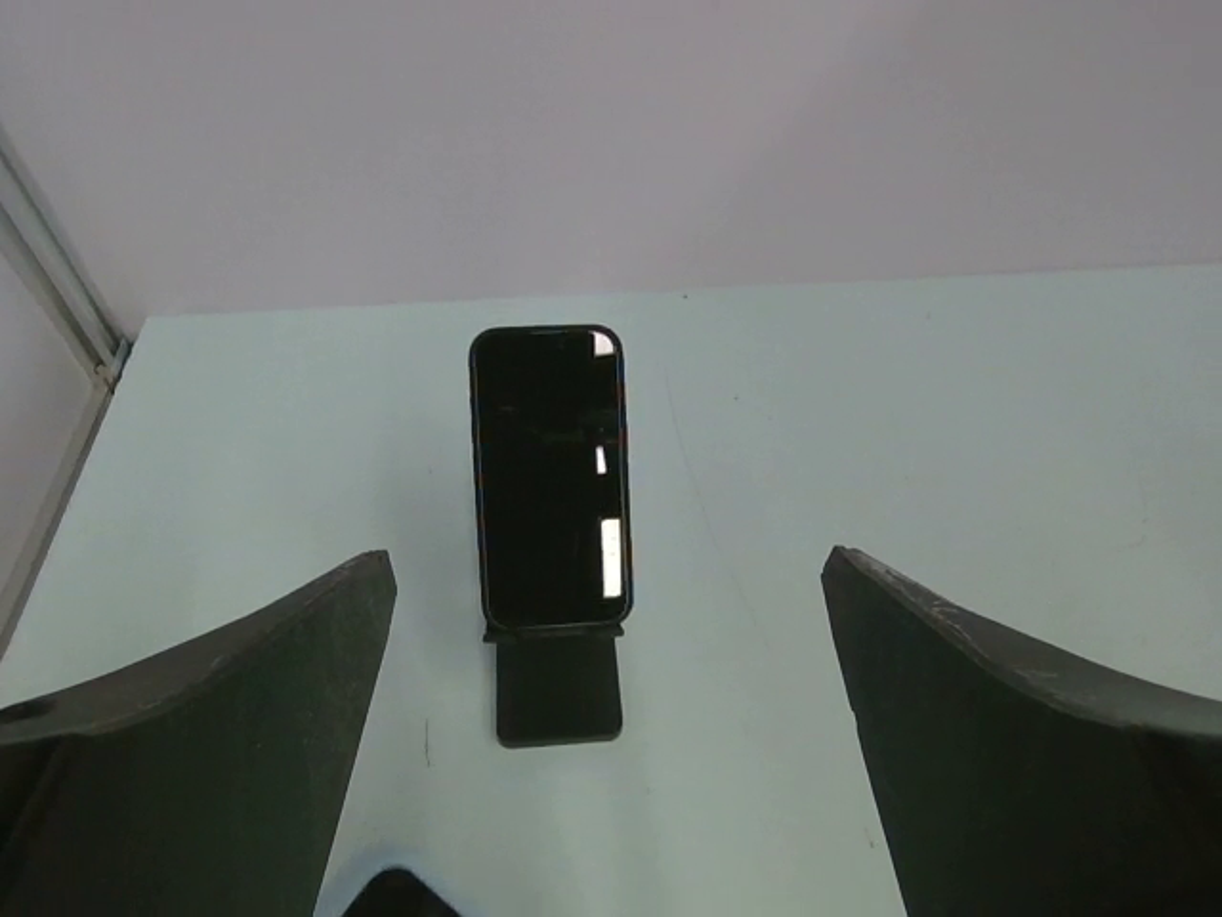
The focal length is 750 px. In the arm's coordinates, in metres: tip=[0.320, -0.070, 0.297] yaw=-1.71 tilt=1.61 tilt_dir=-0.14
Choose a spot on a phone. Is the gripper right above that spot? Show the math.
Phone: pixel (548, 434)
Spot straight below the gripper: (594, 890)
Gap right in the image ~ -0.027 m
Gap up in the image ~ 0.163 m
Image right, in the arm's axes = (cos(yaw), sin(yaw)) = (cos(-1.71), sin(-1.71)) = (-0.139, -0.990)
Image up, in the arm's axes = (-sin(yaw), cos(yaw)) = (0.990, -0.139)
Move = gap right * image right + gap up * image up = -0.027 * (-0.139, -0.990) + 0.163 * (0.990, -0.139) = (0.165, 0.004) m
Target = tip + move = (0.320, -0.070) + (0.165, 0.004) = (0.485, -0.066) m
Length of the move = sqrt(0.165**2 + 0.004**2) = 0.165 m
Lined up (within 0.02 m)? 0.165 >= 0.02, so no
